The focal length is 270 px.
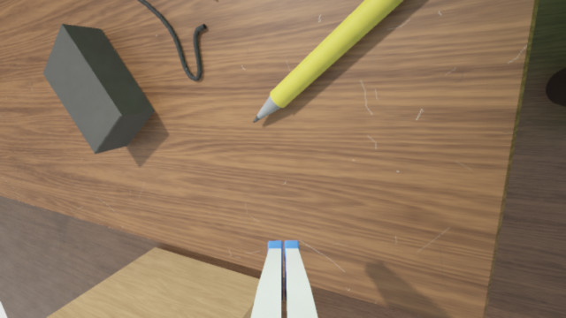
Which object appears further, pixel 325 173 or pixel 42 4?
pixel 42 4

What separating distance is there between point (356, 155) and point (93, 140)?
0.222 m

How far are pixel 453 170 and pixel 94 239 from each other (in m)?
2.290

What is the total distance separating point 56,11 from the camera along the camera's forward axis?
264 mm

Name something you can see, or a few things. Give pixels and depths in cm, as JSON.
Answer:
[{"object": "marker", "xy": [327, 53], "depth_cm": 14.9}, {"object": "box", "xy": [96, 87], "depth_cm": 21.6}]

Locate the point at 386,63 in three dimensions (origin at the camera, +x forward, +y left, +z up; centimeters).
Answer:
(14.8, -5.6, 5.2)

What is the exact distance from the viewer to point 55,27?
0.271 meters

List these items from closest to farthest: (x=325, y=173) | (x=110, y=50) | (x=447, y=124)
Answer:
(x=447, y=124), (x=325, y=173), (x=110, y=50)

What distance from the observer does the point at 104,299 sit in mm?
1192

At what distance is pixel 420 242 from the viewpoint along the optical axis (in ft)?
0.548

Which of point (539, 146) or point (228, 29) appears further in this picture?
point (539, 146)

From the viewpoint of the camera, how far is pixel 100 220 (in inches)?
13.24

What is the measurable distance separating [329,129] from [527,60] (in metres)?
0.098

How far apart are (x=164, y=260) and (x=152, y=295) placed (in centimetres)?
25.6

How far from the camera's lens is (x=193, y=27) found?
19.8 centimetres

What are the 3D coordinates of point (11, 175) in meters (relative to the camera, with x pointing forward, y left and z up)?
(0.423, 0.419, -0.025)

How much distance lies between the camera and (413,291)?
17.8cm

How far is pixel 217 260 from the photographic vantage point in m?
1.353
